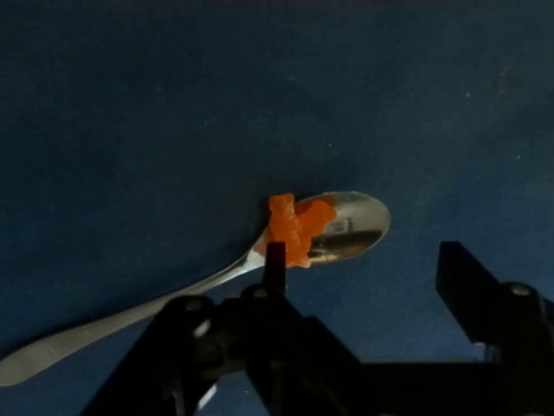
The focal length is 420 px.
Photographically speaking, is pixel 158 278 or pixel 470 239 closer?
pixel 158 278

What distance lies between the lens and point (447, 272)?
0.15 m

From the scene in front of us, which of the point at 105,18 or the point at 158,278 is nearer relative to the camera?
the point at 105,18

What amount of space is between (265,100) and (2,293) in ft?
0.41

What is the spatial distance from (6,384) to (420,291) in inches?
7.59

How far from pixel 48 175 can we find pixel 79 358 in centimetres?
8.4

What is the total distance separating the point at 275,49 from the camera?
0.15m

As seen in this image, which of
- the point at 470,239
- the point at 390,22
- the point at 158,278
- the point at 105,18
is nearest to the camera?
the point at 105,18

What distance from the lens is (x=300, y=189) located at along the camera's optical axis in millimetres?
175

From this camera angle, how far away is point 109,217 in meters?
0.16

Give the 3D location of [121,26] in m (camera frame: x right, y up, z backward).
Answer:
(-0.049, 0.058, -0.136)

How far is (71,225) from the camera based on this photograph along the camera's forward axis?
6.29 inches

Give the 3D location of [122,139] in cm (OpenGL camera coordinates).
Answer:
(-5.4, 2.4, -15.1)

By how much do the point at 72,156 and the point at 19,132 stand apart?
0.02 metres

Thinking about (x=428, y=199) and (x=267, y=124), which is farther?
(x=428, y=199)

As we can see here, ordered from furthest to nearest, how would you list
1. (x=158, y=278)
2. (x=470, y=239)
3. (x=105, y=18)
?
(x=470, y=239), (x=158, y=278), (x=105, y=18)

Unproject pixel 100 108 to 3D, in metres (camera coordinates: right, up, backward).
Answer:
(-0.059, 0.034, -0.145)

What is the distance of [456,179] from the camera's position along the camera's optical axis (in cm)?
19.1

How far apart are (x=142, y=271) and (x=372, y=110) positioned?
113mm

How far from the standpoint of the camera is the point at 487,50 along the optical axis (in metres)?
0.17

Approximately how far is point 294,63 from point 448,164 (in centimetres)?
8.4

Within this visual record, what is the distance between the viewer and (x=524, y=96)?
7.14 inches

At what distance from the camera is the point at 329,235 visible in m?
0.18
